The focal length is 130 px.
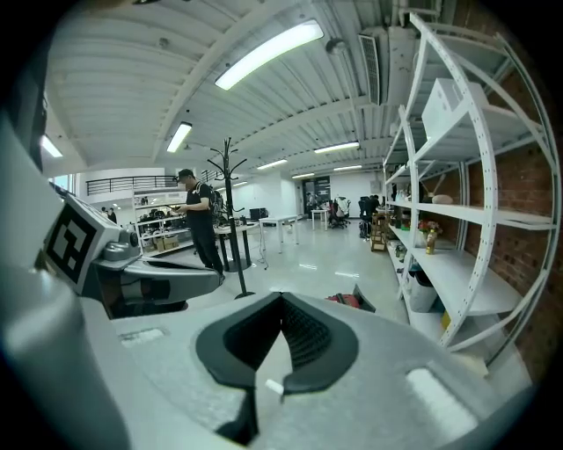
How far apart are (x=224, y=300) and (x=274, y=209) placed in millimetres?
4213

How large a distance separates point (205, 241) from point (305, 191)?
184.93 inches

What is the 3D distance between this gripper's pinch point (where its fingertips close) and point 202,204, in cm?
173.5

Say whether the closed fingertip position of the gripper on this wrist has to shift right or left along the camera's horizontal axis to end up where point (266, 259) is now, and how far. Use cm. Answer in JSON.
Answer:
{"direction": "left", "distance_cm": 29.7}

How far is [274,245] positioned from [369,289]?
2.447 metres

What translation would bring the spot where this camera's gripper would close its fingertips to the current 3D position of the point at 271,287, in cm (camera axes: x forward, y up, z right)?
(153.3, -74.6, -13.7)

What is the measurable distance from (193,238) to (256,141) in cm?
269.4

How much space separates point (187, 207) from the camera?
1.439m

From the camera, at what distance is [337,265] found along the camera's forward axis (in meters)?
2.057

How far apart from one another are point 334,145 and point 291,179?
2.503m

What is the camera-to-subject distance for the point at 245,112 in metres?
2.021

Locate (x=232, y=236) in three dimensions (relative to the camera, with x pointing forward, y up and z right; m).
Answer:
(1.256, -0.100, -0.488)

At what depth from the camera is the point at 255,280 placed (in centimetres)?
181.8

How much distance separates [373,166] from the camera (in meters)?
4.678

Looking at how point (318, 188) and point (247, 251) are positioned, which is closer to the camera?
point (247, 251)

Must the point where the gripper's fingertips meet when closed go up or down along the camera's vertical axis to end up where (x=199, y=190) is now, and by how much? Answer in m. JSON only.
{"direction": "up", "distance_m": 0.515}

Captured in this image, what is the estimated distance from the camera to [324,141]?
351.1 centimetres

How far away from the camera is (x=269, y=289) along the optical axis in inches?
62.91

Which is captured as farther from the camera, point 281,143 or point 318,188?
point 318,188

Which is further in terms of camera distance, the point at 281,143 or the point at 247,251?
the point at 281,143

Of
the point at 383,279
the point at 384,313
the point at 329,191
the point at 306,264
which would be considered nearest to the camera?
the point at 384,313

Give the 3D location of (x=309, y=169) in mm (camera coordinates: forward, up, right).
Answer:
(5275, 2427, 1129)

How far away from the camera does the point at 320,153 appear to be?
4.353 meters

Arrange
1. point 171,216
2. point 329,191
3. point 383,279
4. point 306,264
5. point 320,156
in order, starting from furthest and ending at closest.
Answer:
1. point 329,191
2. point 320,156
3. point 171,216
4. point 306,264
5. point 383,279

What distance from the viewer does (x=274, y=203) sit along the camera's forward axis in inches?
206.24

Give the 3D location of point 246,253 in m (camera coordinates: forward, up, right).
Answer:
(2.320, -0.485, -0.641)

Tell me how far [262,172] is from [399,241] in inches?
197.12
